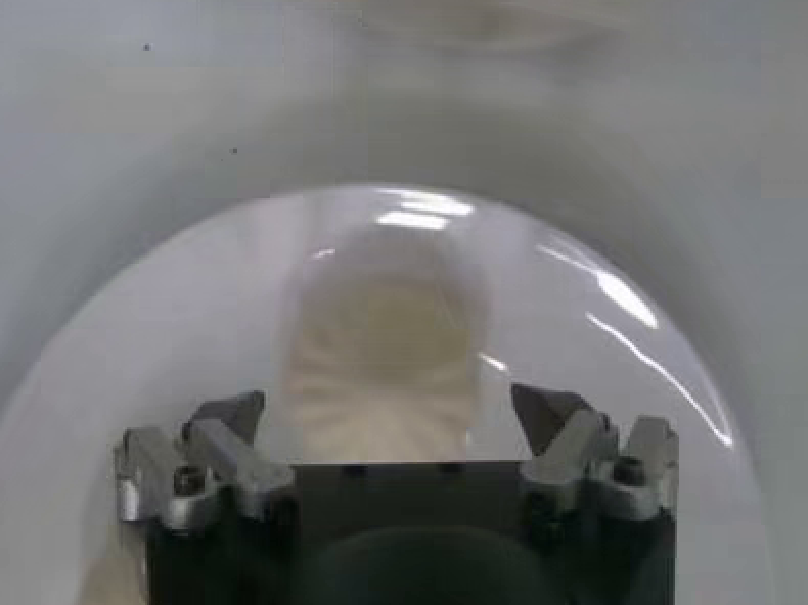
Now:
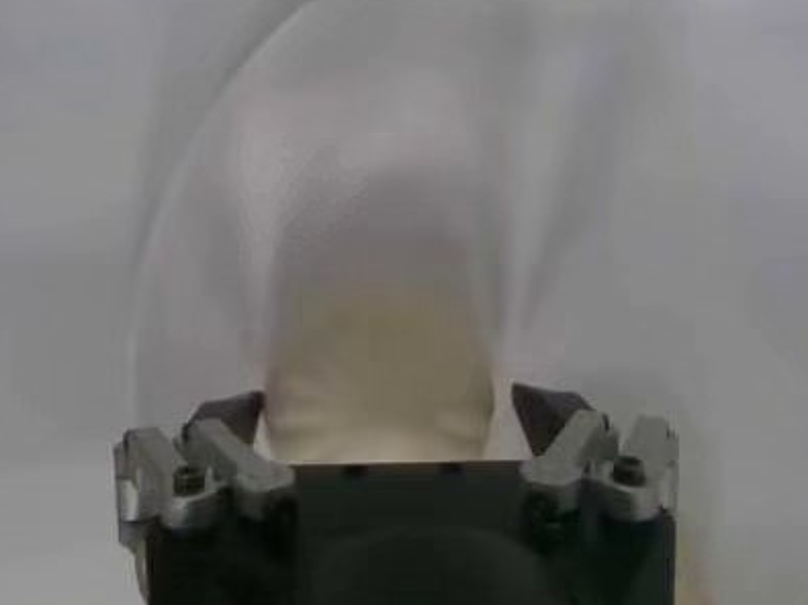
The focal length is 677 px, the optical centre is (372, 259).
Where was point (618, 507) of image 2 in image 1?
on the gripper
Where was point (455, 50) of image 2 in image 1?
[263, 295]
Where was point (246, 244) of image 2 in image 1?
[72, 469]
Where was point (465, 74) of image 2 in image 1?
[273, 315]
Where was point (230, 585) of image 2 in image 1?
on the gripper
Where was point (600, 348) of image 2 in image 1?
hidden
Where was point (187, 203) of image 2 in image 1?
[16, 438]
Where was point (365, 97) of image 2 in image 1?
[183, 337]
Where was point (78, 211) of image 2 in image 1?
out of view
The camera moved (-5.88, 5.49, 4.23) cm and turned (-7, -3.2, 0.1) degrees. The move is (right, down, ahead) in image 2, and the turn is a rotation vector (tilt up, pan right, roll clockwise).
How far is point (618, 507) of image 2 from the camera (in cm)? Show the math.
Same point in image 1: it moves with the camera, so can't triangulate
Depth: about 15.0 cm
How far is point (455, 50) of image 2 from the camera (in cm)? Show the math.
Same point in image 1: (263, 295)
Lens distortion: small
With the camera's turn undone = (263, 295) rotated by (7, 3.2, -0.1) degrees = (301, 212)
Shift in y = 212 - 50 = 162 px
Pixels from centre = 212 - 259 = -47 px
Depth = (focal length * move down - pixels from centre * move ahead) / shift = (677 * 5.49 - (-47) * 4.23) / 162 = (3716.73 - (-198.81)) / 162 = 3915.54 / 162 = 24.2 cm
